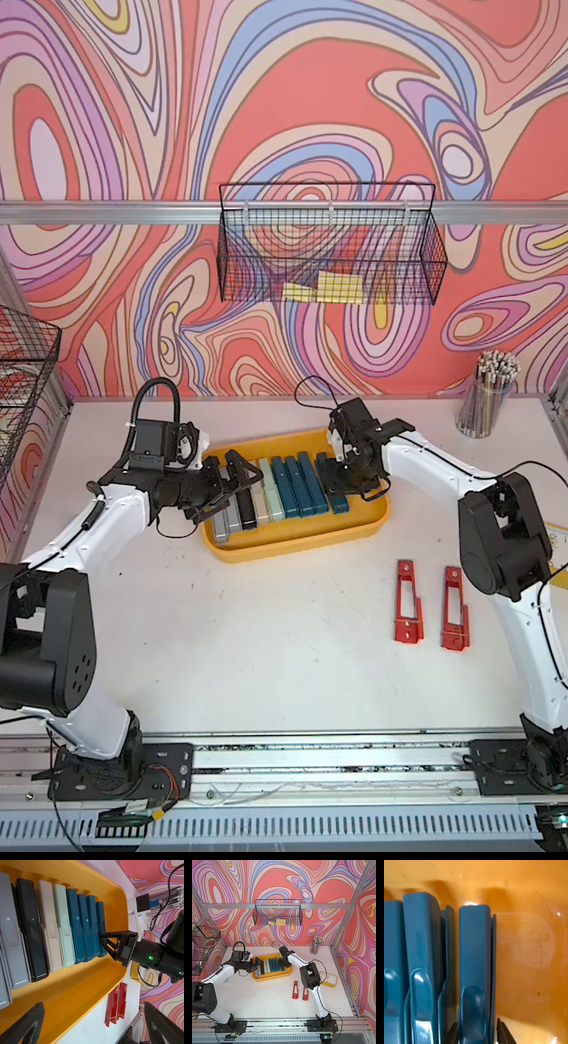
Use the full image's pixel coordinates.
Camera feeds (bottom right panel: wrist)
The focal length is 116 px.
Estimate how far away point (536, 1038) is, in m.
0.10
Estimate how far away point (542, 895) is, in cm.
8.5
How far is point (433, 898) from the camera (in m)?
0.08
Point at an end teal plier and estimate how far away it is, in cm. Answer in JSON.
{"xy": [473, 959], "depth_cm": 7.9}
